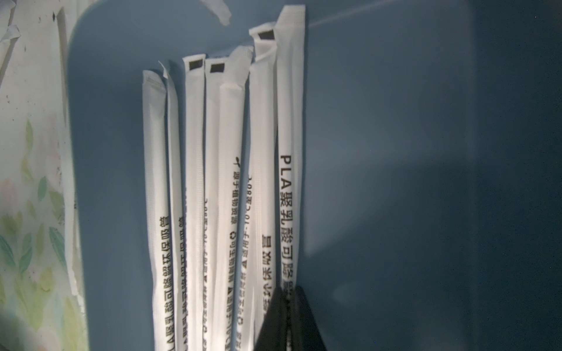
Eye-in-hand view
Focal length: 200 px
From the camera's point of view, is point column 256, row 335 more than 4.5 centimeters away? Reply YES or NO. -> YES
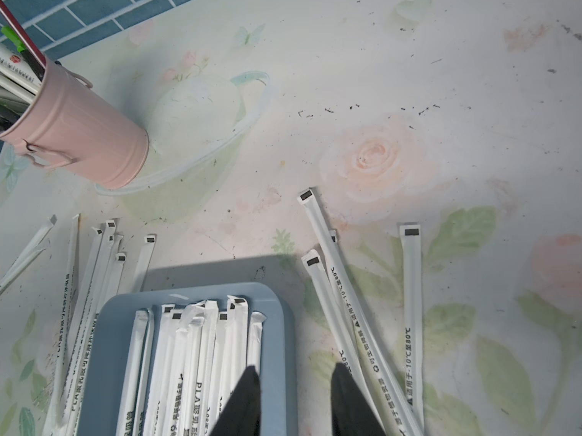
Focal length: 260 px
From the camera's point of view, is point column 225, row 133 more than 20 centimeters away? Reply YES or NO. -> YES
